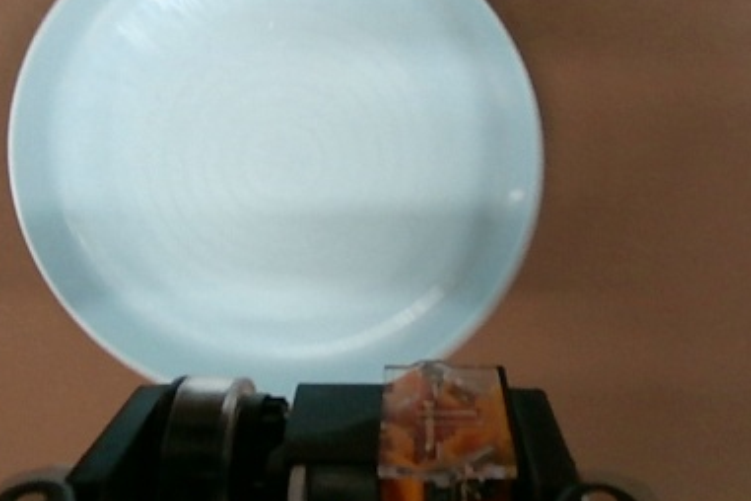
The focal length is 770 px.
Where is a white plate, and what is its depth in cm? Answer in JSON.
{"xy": [276, 137], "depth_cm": 27.7}
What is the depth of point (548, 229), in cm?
29.9
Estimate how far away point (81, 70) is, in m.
0.263
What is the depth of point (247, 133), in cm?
27.6
